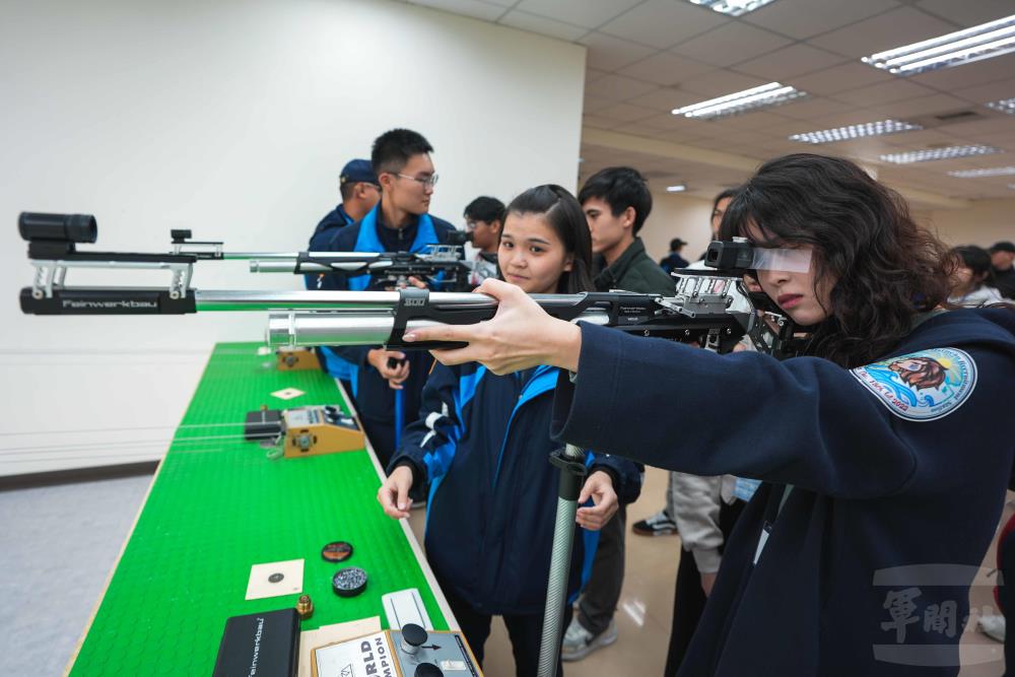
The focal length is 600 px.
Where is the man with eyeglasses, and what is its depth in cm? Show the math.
Pixel: (388, 232)
Edge pixels: (382, 464), (403, 129)
Span in the image = sqrt((403 - 382)^2 + (464 - 129)^2) = 336 px
Actual span: about 117.3 cm
Depth = focal length * actual span / span in the image = 600 * 117.3 / 336 = 209.5 cm
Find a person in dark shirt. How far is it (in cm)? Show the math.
Pixel: (614, 272)
Edge pixels: (594, 650), (626, 166)
Span in the image = sqrt((626 - 594)^2 + (650 - 166)^2) = 485 px
Actual span: about 148.9 cm
Depth = focal length * actual span / span in the image = 600 * 148.9 / 485 = 184.2 cm
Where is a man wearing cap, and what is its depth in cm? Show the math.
Pixel: (351, 202)
Edge pixels: (316, 251), (369, 161)
Span in the image = sqrt((369 - 316)^2 + (251 - 161)^2) = 104 px
Actual span: about 45.6 cm
Depth = focal length * actual span / span in the image = 600 * 45.6 / 104 = 263.1 cm
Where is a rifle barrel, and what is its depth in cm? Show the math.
Pixel: (322, 299)
Edge pixels: (194, 299), (494, 299)
Span in the image = 494 - 194 = 300 px
Actual span: about 36.6 cm
Depth = focal length * actual span / span in the image = 600 * 36.6 / 300 = 73.2 cm
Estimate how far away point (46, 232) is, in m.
0.681
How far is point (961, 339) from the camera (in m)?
0.734
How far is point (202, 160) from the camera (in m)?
2.717
